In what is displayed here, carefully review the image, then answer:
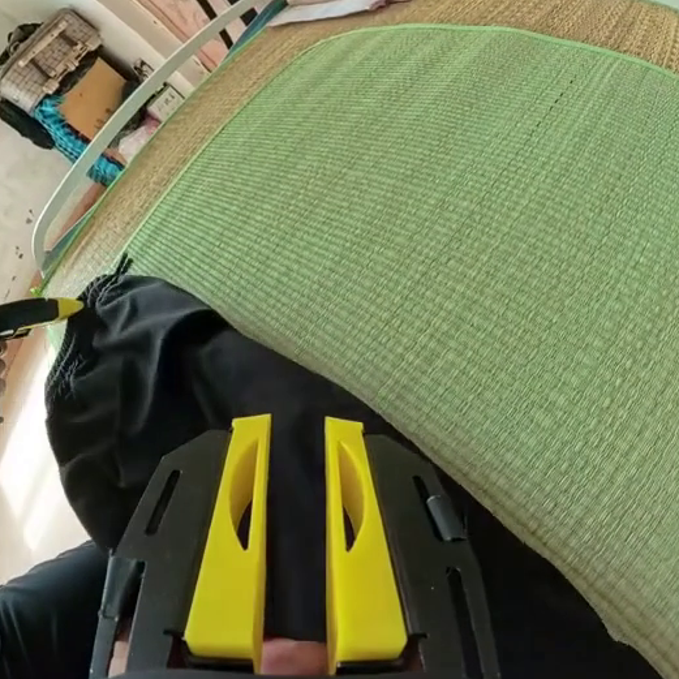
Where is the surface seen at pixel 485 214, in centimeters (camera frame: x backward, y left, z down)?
(-24.2, -10.0, -8.9)

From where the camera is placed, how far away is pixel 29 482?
4.389 feet

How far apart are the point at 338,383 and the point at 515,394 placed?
0.107 metres

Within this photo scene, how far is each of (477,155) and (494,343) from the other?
0.526 feet

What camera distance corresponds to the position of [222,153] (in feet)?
1.449

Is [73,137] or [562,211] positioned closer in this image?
[562,211]

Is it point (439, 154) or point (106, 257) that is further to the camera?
point (106, 257)

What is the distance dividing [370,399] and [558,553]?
0.136 m

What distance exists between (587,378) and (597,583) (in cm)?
10.5

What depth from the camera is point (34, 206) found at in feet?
5.874

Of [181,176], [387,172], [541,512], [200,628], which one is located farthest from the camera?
[181,176]

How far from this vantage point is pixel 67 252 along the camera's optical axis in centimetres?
57.4

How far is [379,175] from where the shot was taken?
29.9 centimetres

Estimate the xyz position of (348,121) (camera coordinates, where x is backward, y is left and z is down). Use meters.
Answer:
(-0.354, -0.014, -0.226)

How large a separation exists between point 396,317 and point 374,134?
20.0 centimetres

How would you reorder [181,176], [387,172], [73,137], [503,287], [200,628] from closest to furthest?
[200,628], [503,287], [387,172], [181,176], [73,137]

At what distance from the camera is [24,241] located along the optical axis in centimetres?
183.8

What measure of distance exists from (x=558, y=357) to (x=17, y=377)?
9.458 ft

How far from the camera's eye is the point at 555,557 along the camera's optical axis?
142 millimetres

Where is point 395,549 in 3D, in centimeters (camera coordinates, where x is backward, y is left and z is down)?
(-7.0, -1.3, 4.4)

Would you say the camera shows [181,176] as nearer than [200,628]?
No

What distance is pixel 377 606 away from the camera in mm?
56

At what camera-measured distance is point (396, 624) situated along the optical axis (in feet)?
0.174
